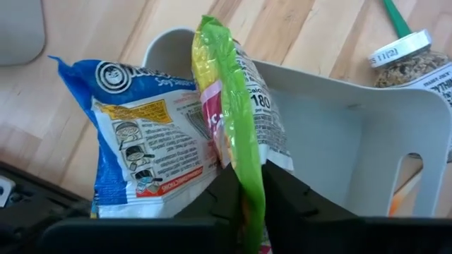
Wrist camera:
As seen in the photo, from the gripper the grey bin seen at 367,142 is off to the right.
For the blue-and-white packet seen at 138,149 to end up where the green-and-yellow snack packet seen at 229,106 is, the camera-frame move is 0.039 metres to the right, 0.017 metres up and 0.014 metres back.
In distance from the camera, the green-and-yellow snack packet seen at 229,106 compared with the grey bin seen at 367,142 is closer.
